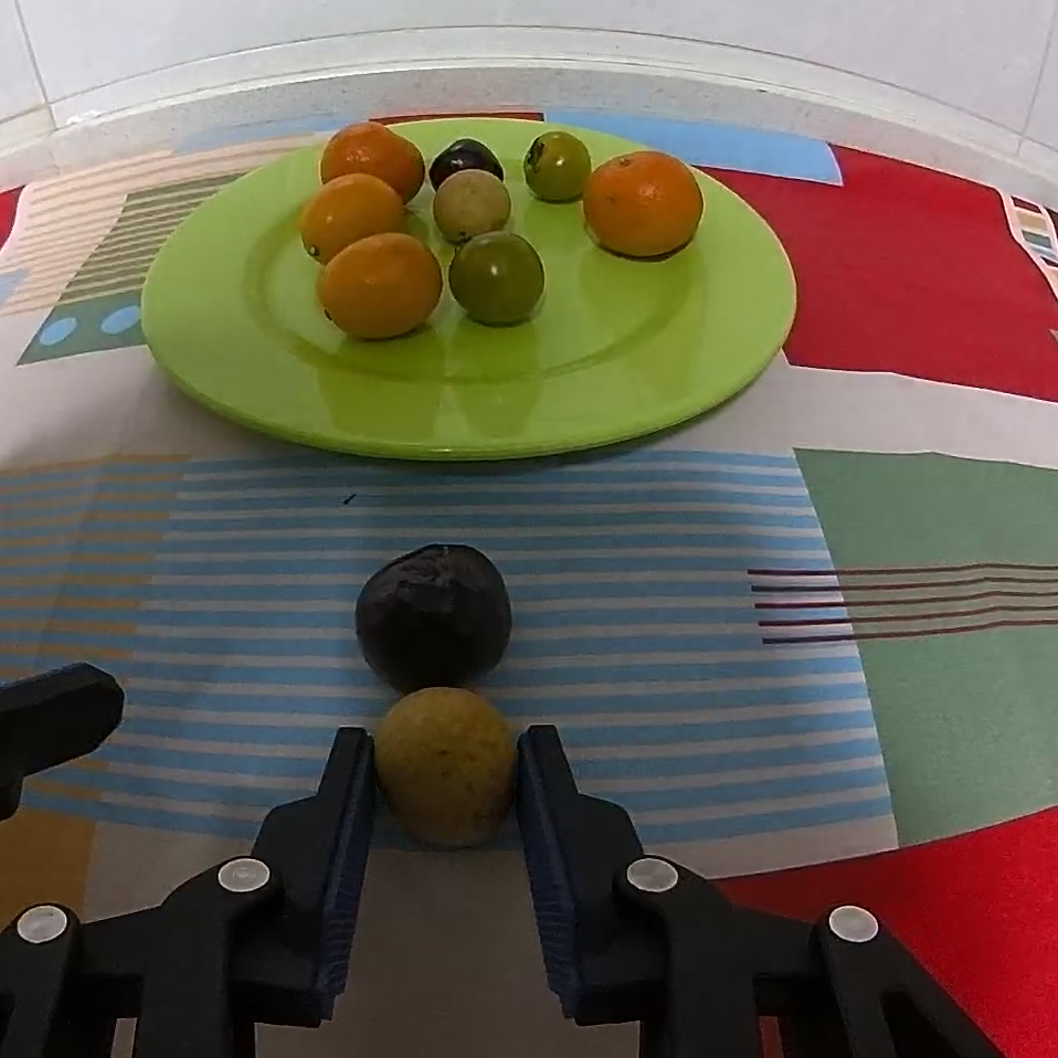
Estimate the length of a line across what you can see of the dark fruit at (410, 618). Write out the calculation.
True size ≈ 2.9 cm
Endpoints: (356, 625), (510, 608)
Size in pixels = √((510 - 356)² + (625 - 608)²) = 155 px
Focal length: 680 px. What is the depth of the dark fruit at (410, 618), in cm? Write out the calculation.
Depth = focal length · true size / size in pixels = 680 · 2.9 / 155 = 12.7 cm
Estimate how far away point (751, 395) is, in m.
0.18
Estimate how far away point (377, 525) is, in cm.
16.2
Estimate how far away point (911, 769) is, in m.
0.12
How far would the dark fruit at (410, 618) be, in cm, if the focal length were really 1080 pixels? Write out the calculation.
Depth = focal length · true size / size in pixels = 1080 · 2.9 / 155 = 20.2 cm
